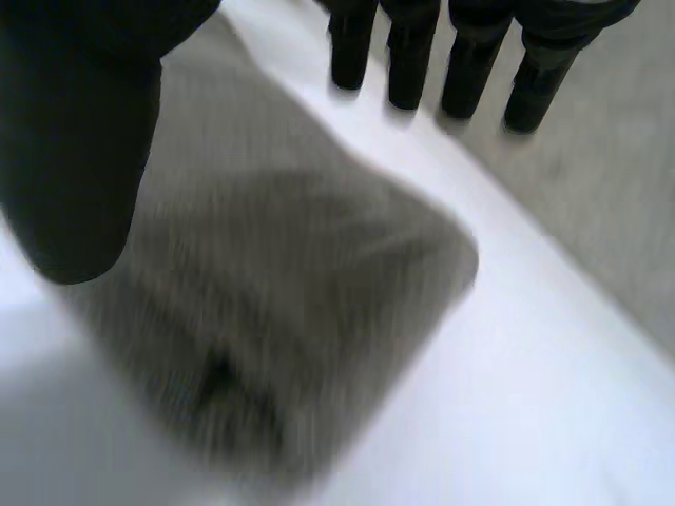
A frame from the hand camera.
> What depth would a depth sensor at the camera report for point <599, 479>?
25.5 cm
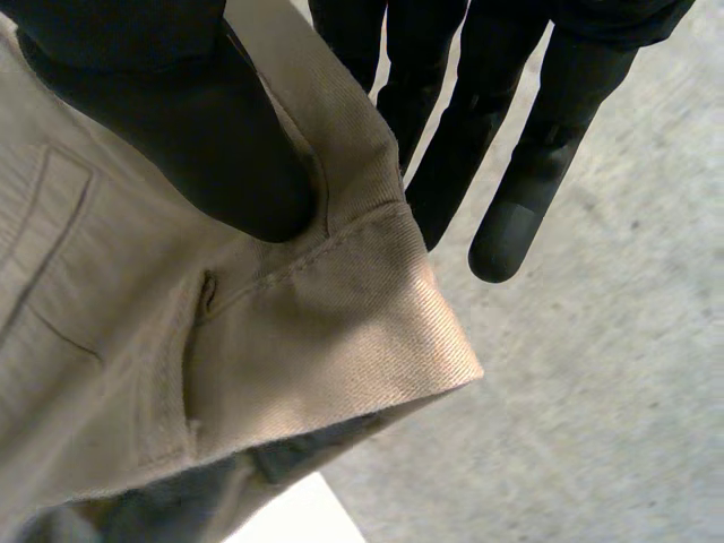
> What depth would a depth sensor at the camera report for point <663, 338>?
59.9 cm
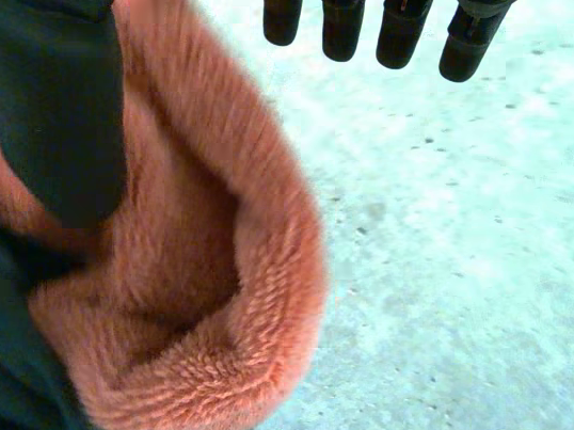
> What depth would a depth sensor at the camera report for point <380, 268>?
56.8 cm
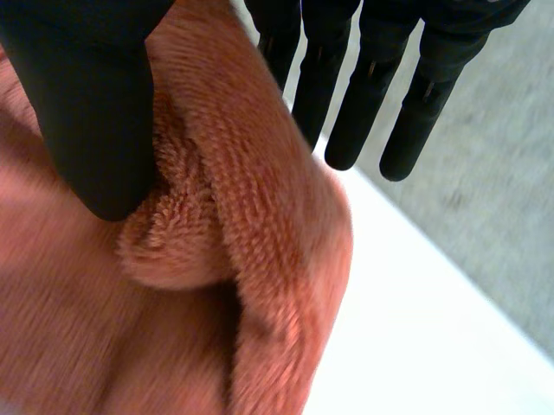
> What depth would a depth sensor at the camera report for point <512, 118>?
47.2 cm
